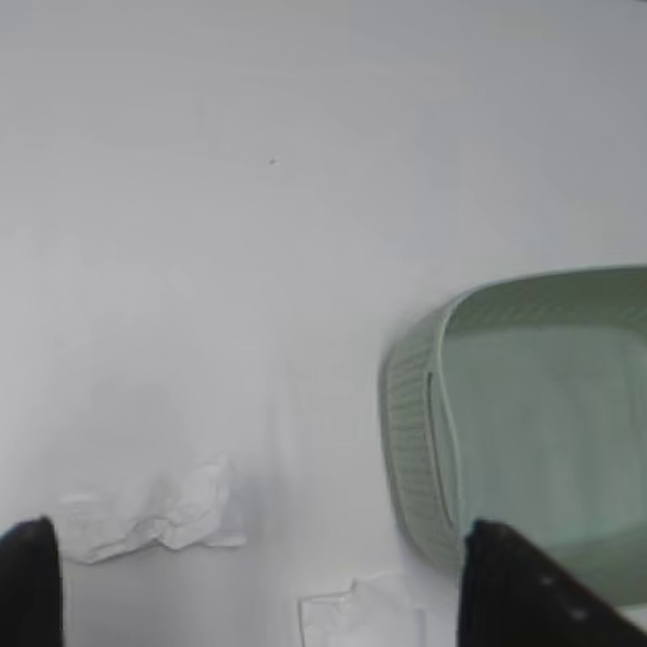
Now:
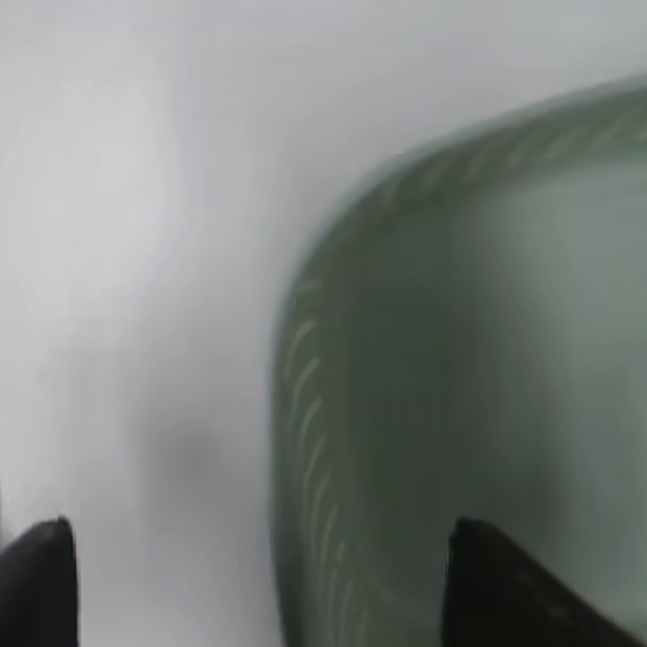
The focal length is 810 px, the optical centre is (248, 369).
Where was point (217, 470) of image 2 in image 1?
[340, 454]
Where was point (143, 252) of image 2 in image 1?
[311, 348]
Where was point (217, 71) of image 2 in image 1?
[345, 276]
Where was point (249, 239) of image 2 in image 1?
[356, 346]
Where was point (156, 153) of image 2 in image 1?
[319, 306]
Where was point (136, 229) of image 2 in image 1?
[309, 338]
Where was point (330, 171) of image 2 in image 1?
[390, 320]
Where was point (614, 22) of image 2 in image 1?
[495, 272]
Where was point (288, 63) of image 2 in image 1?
[373, 276]
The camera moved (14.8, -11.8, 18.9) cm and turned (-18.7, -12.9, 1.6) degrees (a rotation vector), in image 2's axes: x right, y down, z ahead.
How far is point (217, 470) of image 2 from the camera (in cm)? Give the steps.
Same point in image 1: (340, 454)
Lens distortion: small
Corrected for the turn = (340, 454) rotated by (18.7, 12.9, -1.6) degrees = (537, 177)
Shift in x = 537 - 217 = 320 px
Pixels from centre = 537 - 248 = 289 px
Depth = (focal length * move right - pixels from centre * move ahead) / shift = (810 * 14.8 - 289 * 18.9) / 320 = (11988 - 5462.1) / 320 = 6525.9 / 320 = 20.4 cm
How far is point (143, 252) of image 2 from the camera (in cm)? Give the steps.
Same point in image 1: (311, 348)
Lens distortion: small
Corrected for the turn = (311, 348) rotated by (18.7, 12.9, -1.6) degrees = (509, 58)
Shift in x = 509 - 143 = 366 px
Pixels from centre = 509 - 248 = 261 px
Depth = (focal length * move right - pixels from centre * move ahead) / shift = (810 * 14.8 - 261 * 18.9) / 366 = (11988 - 4932.9) / 366 = 7055.1 / 366 = 19.3 cm
